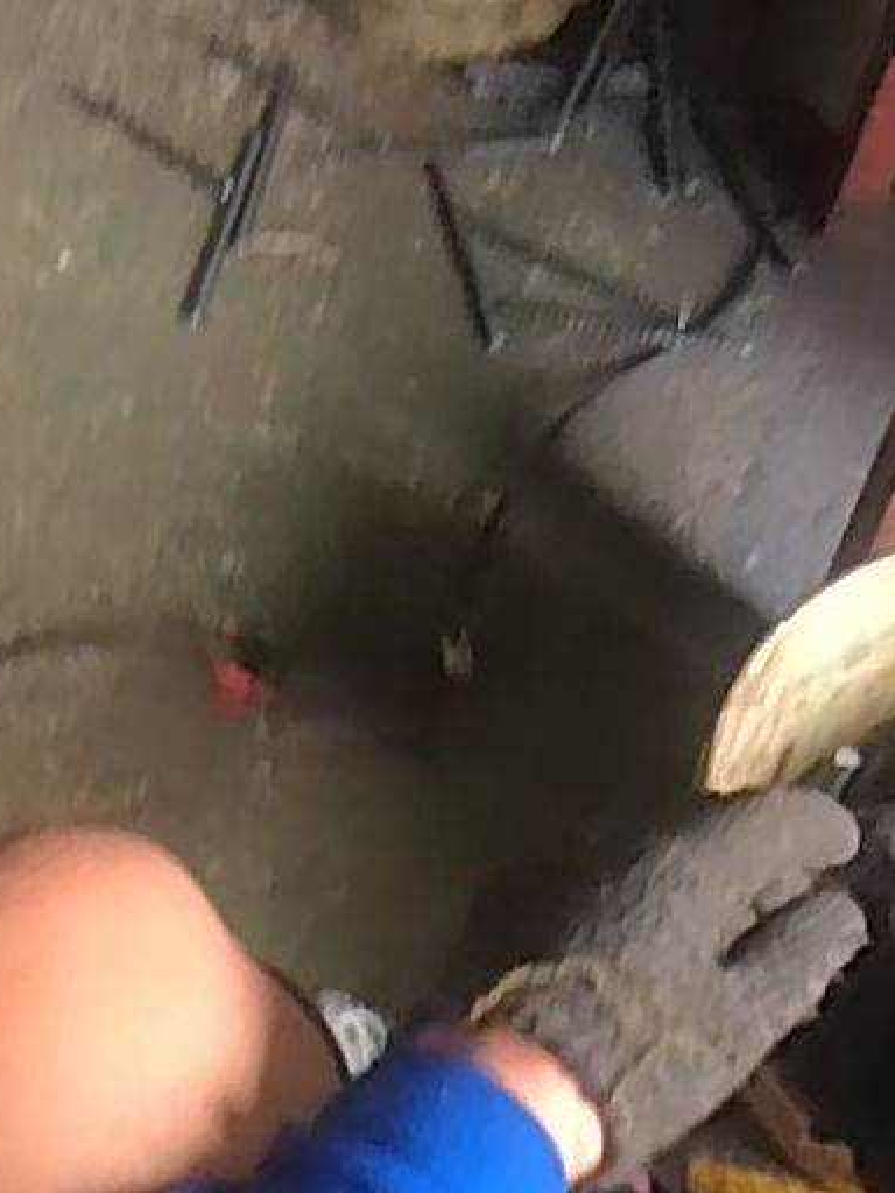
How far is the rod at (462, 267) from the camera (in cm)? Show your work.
Edge pixels: (425, 161), (493, 350)
Physical span ≈ 15.8 cm
Apparent span = √((493 - 425)² + (350 - 161)²) = 201 px
Focal length ≈ 1610 px
Distance = focal length · physical span / apparent span = 1610 · 15.8 / 201 = 126.6 cm
